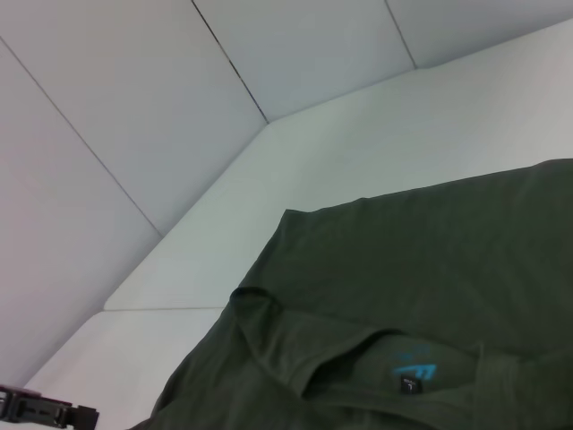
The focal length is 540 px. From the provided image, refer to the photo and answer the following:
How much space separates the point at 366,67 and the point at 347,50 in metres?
0.05

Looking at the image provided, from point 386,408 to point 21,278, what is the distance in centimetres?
69.3

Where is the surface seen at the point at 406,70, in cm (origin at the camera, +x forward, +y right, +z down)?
(101.7, 21.4, -27.4)

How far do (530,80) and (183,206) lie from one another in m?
0.68

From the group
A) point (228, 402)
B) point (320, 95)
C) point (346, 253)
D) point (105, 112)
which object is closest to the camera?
point (228, 402)

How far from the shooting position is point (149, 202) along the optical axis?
105.7cm

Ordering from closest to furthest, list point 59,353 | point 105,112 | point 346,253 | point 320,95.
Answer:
point 346,253 → point 59,353 → point 105,112 → point 320,95

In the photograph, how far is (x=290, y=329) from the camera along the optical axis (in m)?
0.57

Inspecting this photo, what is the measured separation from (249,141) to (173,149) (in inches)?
8.00

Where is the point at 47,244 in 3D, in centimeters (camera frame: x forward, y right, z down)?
(91.8, -41.1, 4.5)

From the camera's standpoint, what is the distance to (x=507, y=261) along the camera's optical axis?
47.1 centimetres

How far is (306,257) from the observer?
2.179 feet

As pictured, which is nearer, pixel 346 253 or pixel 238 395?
pixel 238 395

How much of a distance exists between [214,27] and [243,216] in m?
0.49

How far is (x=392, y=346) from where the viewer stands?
1.526 feet

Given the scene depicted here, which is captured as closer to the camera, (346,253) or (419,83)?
(346,253)

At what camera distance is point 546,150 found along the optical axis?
57.6 cm

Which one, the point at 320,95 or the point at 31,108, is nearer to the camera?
the point at 31,108

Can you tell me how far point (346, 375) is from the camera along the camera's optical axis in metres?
0.47

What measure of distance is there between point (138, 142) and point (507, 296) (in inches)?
31.46

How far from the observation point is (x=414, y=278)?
52.2 cm

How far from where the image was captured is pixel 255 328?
0.61 metres

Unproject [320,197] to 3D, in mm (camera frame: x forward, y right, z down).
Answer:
(798, 43, -29)
